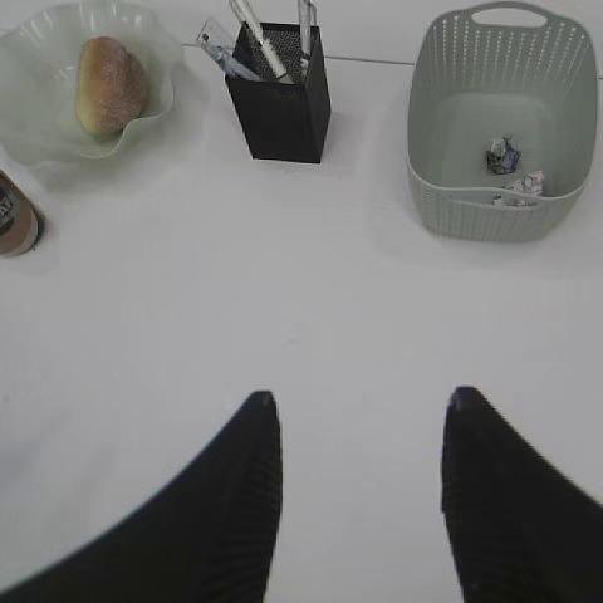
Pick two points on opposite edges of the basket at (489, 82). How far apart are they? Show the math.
True span ≈ 15.9 cm
Edge pixels: (408, 117), (595, 124)
Span in the image = sqrt((595 - 408)^2 + (124 - 117)^2) = 187 px
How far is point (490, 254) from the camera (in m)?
0.56
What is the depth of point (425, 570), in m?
0.45
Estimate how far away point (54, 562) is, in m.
0.47
